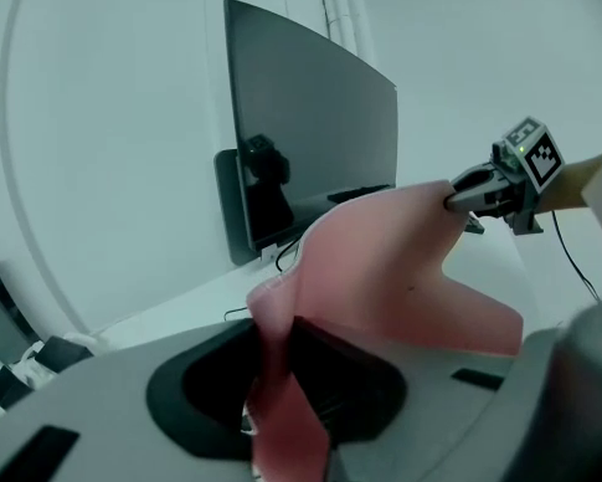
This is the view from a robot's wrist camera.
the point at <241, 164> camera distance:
22 cm
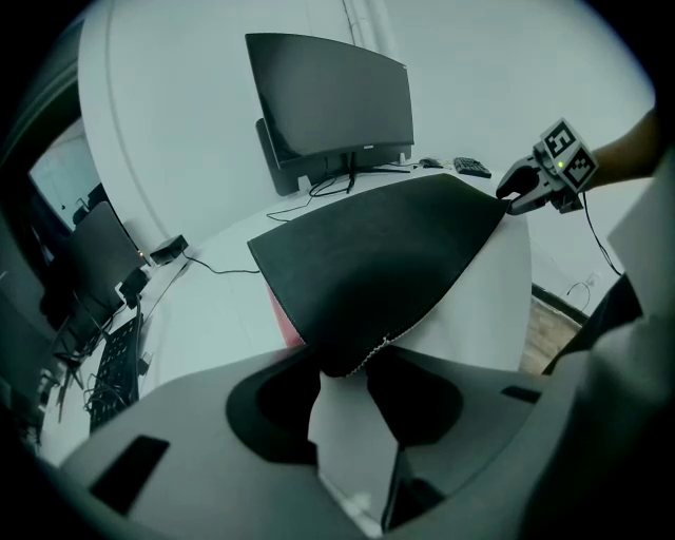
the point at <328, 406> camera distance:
9 cm
